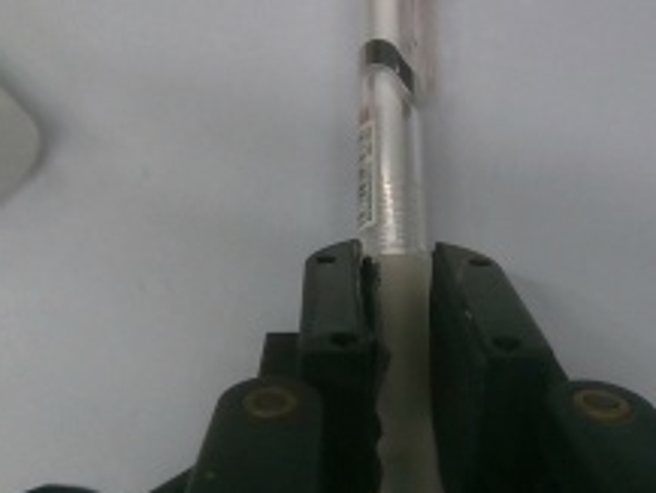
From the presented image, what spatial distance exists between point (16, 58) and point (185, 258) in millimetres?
64

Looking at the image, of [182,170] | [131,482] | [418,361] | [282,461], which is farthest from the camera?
[182,170]

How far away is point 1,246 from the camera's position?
5.11 inches

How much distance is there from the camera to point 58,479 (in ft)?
0.369

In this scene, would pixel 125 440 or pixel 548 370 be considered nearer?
pixel 548 370

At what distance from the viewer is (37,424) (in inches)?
4.58

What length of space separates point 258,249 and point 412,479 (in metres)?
0.057

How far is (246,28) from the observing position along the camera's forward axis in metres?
0.146

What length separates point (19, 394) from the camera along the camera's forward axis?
0.118 metres

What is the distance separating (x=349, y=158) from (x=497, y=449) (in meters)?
0.074

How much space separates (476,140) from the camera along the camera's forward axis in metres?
0.133

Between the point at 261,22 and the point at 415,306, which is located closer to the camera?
the point at 415,306

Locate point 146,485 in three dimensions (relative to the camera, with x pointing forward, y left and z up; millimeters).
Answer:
(111, 31, -41)

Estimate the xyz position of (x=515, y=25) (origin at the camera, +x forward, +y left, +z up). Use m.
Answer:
(0.142, -0.040, 0.047)

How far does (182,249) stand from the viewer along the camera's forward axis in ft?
0.418

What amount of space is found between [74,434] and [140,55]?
81 mm

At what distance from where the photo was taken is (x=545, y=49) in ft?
0.458
